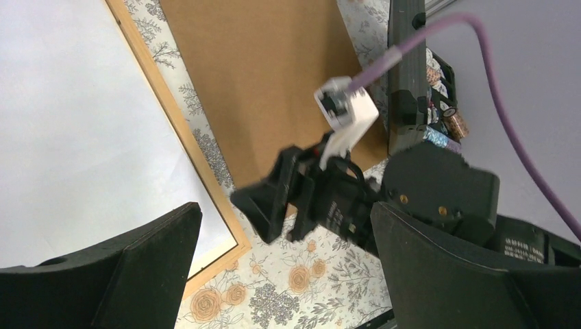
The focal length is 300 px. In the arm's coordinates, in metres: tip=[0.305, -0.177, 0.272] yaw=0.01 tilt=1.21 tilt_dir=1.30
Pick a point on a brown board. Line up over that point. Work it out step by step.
Brown board: pixel (265, 48)
Going straight down, the gripper lands at: (163, 225)
Error right in the image ~ 0.130 m
Error up in the image ~ 0.296 m
Image right, in the arm's axes = (cos(yaw), sin(yaw)) = (cos(0.01), sin(0.01)) = (1.000, 0.010)
Image up, in the arm's axes = (-sin(yaw), cos(yaw)) = (-0.010, 1.000)
Move = error right * image right + error up * image up = 0.130 * (1.000, 0.010) + 0.296 * (-0.010, 1.000) = (0.127, 0.297) m
New position = tip + move = (0.305, -0.177) + (0.127, 0.297) = (0.432, 0.120) m
Length of the move = sqrt(0.127**2 + 0.297**2) = 0.323 m
Already lined up (within 0.02 m)? 0.323 >= 0.02, so no
